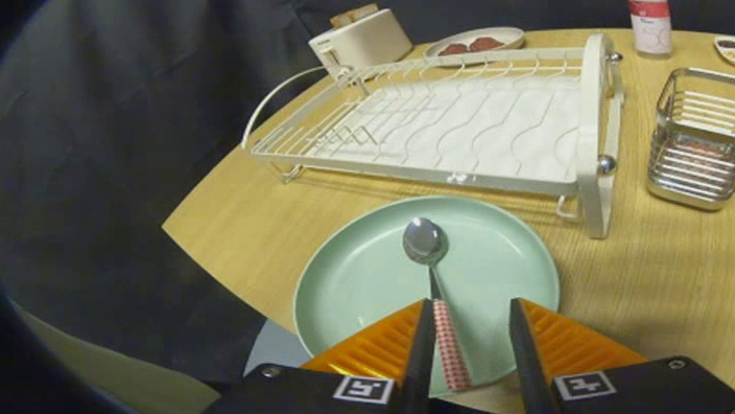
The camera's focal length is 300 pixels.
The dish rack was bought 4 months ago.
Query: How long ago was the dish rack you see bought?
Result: 4 months ago
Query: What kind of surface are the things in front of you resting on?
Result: A light wood-look table
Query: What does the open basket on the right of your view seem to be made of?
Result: Shiny metal
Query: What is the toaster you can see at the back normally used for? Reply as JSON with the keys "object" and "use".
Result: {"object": "toaster", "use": "browning slices of bread"}
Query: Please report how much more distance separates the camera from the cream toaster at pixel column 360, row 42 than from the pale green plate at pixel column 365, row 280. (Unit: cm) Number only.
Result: 35.0
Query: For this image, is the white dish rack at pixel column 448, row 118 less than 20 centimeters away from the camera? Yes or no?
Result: no
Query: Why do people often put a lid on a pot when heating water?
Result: A lid keeps the heat in, so the water boils sooner.
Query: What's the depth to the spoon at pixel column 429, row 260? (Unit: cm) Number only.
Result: 23.4
